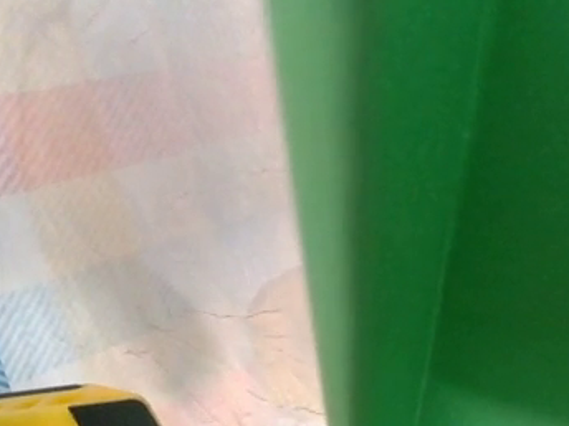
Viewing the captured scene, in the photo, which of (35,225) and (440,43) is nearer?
(440,43)

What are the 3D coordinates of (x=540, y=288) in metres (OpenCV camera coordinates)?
(0.037, 0.011, 0.091)

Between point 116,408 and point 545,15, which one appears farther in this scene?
point 116,408

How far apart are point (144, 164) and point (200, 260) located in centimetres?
3.5

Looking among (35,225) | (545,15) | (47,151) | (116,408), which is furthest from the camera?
(35,225)

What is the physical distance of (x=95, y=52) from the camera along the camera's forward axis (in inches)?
7.91

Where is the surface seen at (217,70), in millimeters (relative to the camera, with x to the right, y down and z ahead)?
(-14, -31, 147)

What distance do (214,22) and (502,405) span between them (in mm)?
97

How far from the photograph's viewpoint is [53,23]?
0.730 ft

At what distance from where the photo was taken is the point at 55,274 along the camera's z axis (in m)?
0.320

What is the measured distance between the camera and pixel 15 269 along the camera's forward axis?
0.393 meters

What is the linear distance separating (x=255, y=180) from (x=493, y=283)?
65 millimetres

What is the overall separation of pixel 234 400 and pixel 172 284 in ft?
0.133

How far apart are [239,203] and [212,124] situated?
0.019 metres

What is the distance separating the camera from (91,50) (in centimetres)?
20.3

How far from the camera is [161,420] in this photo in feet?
0.835

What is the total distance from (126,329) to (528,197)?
0.649 feet

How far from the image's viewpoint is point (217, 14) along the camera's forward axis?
14.1cm

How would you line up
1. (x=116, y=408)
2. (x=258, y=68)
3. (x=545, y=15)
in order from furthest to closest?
(x=116, y=408)
(x=258, y=68)
(x=545, y=15)

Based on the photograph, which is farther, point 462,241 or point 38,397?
point 38,397

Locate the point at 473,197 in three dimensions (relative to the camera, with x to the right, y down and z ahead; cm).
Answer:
(2.9, -0.2, 9.7)

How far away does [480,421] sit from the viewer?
10.7 cm

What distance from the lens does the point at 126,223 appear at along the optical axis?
221mm
